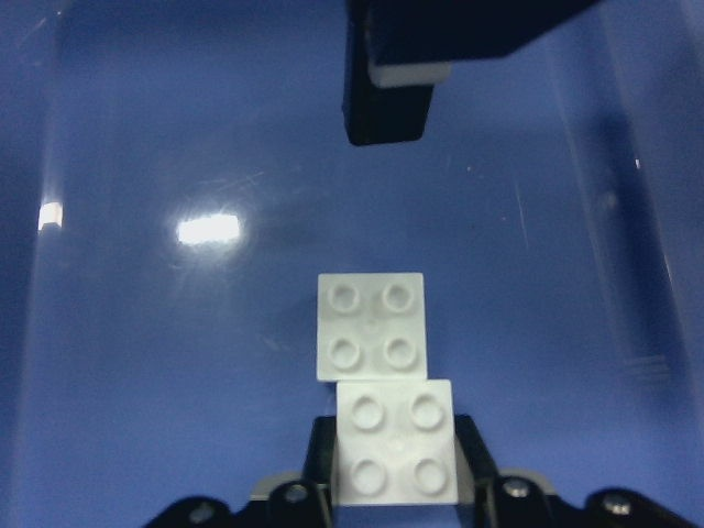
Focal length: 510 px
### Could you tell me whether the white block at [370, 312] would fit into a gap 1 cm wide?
no

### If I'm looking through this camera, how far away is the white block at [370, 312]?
~5.9 in

